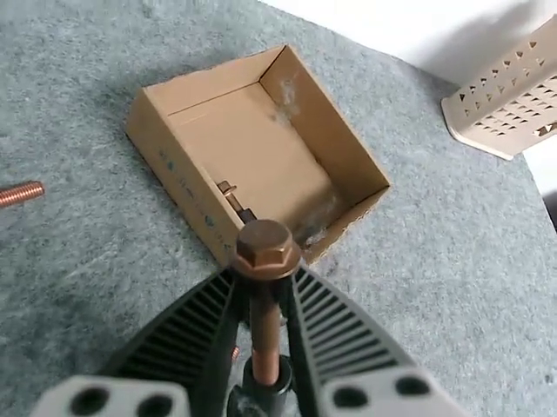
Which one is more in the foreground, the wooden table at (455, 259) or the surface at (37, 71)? Can't see any wooden table
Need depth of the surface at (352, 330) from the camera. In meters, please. 0.092 metres
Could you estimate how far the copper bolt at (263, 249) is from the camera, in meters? 0.110 metres
